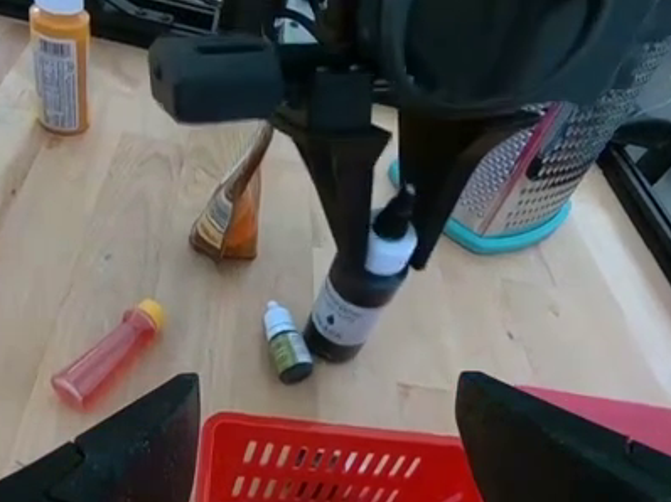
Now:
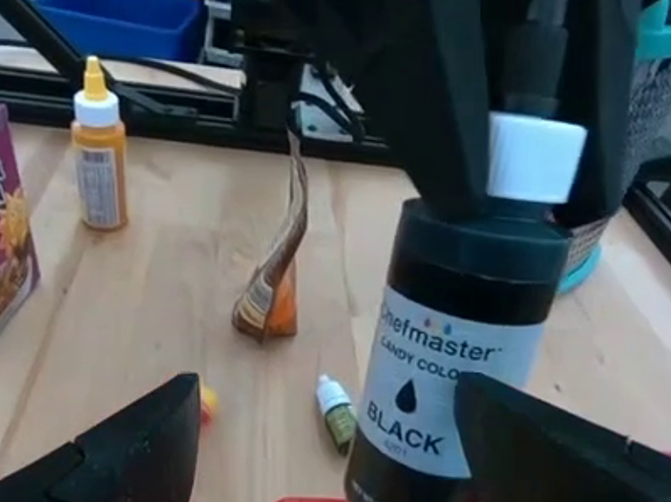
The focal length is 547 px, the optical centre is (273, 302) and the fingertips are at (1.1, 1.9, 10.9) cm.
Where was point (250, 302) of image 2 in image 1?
[210, 221]
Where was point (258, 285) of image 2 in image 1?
[219, 203]
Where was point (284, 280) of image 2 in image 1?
[243, 199]
